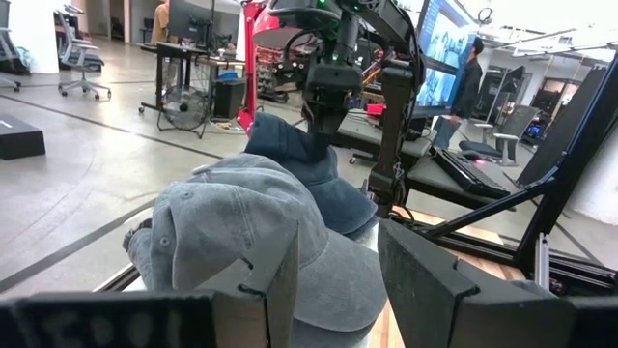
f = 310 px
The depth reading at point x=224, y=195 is twenty-two centimetres.
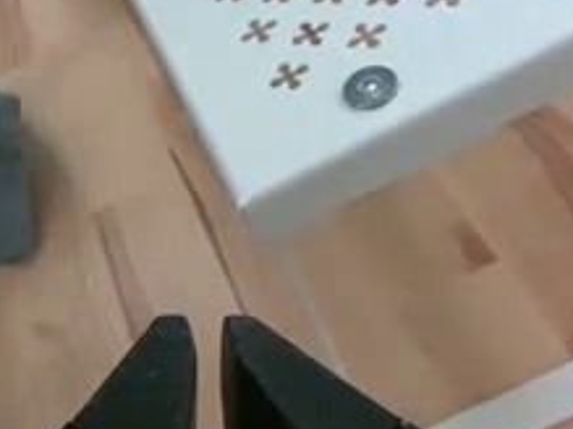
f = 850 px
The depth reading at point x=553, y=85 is fourteen centimetres.
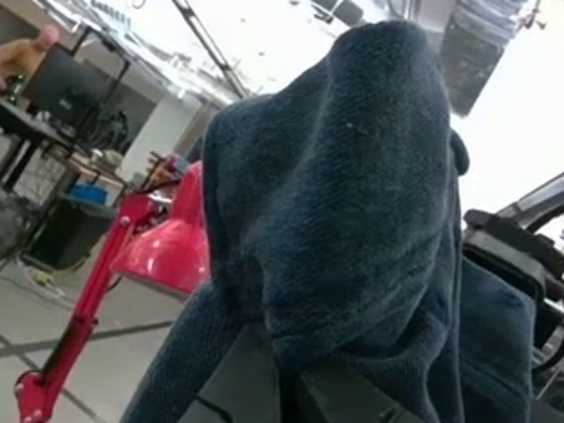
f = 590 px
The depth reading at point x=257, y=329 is ten centimetres.
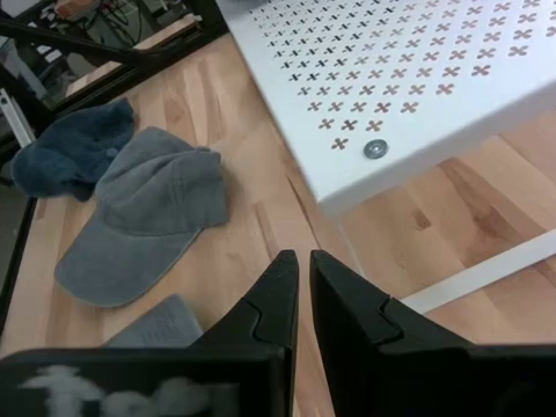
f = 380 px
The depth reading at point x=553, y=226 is twenty-six centimetres.
